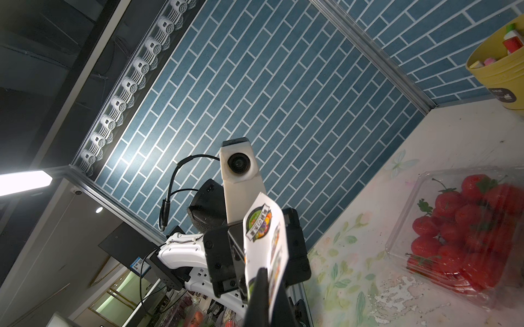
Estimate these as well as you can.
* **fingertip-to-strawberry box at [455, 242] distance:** 0.369 meters
